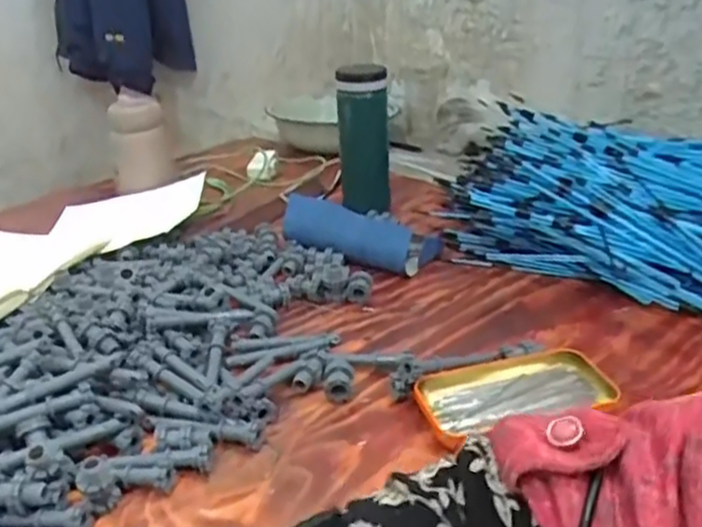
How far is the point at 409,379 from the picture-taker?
0.574m

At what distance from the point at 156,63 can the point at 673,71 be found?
4.678 ft

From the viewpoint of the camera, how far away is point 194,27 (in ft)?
6.116

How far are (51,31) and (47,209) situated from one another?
1.145m

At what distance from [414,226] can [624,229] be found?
262 millimetres

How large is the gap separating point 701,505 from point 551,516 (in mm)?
45

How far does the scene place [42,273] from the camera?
2.576 ft

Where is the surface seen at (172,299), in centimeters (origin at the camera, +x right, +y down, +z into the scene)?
(-17.0, 3.4, 69.2)

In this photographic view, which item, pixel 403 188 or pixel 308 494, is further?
pixel 403 188

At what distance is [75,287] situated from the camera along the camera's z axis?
0.754 metres

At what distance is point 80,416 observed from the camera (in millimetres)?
537

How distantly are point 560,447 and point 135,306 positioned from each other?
0.504 meters

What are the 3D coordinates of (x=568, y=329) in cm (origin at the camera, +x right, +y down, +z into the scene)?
(20.6, 6.2, 69.0)

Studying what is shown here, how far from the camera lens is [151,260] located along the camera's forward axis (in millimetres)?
810

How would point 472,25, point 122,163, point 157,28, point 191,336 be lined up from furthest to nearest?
point 157,28 → point 472,25 → point 122,163 → point 191,336

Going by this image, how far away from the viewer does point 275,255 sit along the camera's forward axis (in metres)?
0.816

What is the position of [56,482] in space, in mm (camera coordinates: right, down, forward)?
(-199, 148, 492)

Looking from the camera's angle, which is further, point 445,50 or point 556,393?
point 445,50

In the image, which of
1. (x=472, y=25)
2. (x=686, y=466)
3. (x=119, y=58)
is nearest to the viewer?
(x=686, y=466)

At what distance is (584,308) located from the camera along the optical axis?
0.721 metres

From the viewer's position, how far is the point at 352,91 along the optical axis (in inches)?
35.26

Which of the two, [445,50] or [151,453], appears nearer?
[151,453]

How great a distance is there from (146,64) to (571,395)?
1588 millimetres
